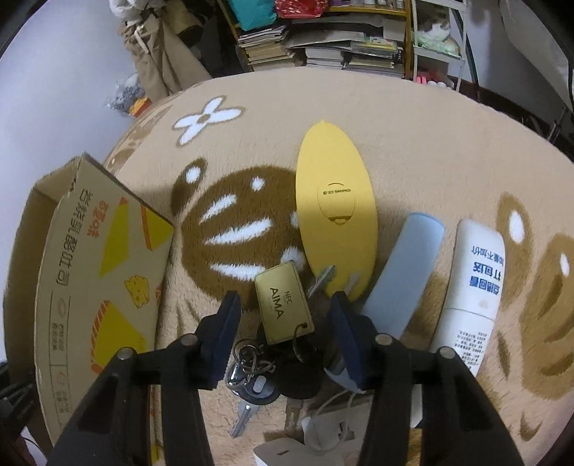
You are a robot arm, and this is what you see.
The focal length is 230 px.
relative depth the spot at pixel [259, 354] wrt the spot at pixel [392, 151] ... -4.8 cm.
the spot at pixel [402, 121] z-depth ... 17.9 cm.
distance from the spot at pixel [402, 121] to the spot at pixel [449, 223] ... 11.1 cm.
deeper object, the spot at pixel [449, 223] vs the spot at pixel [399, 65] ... The spot at pixel [399, 65].
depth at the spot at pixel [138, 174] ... 24.0 cm.
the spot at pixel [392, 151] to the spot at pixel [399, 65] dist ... 84.2 cm.
